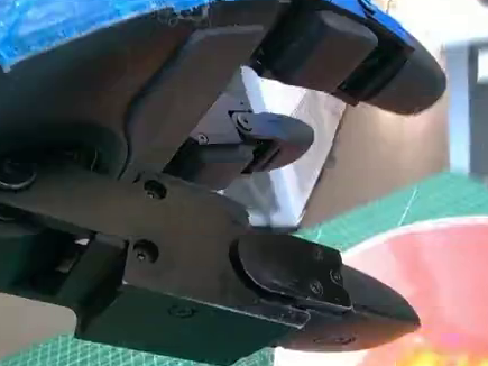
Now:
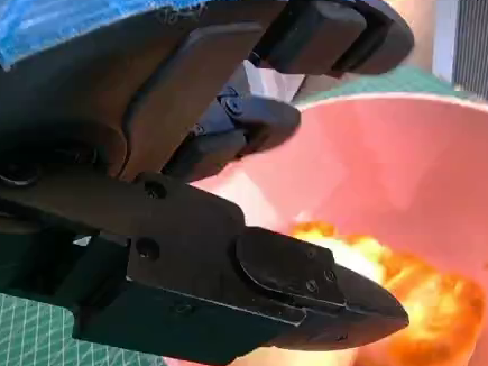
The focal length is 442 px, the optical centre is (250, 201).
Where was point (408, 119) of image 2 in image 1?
out of view
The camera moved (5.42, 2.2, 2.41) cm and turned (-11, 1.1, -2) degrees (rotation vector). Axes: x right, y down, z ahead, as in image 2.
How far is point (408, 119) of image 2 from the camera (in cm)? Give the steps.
Same point in image 1: out of view, so can't triangulate
Depth by eye ≈ 24.4 cm
